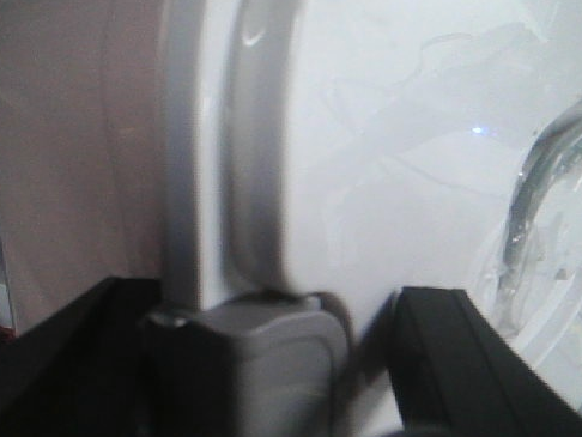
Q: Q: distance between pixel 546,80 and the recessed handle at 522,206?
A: About 3.1 centimetres, straight-line.
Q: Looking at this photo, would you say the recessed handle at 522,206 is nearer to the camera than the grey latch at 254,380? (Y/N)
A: N
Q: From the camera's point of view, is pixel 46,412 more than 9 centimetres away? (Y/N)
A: N
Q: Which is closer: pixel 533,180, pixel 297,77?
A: Looks like pixel 297,77.
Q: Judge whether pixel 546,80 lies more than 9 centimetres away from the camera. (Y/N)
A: Y
